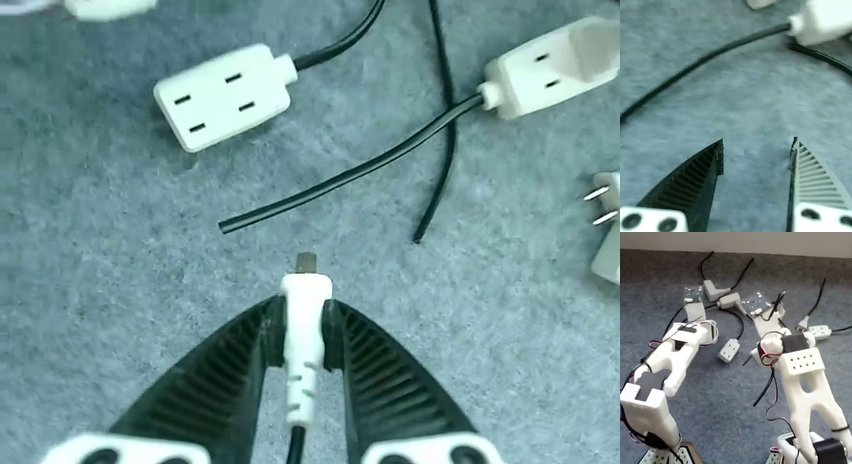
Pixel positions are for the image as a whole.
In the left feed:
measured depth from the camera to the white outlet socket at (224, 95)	6.6 inches
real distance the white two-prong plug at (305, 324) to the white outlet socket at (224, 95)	3.8 inches
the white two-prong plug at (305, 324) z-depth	4.8 inches
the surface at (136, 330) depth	7.9 inches
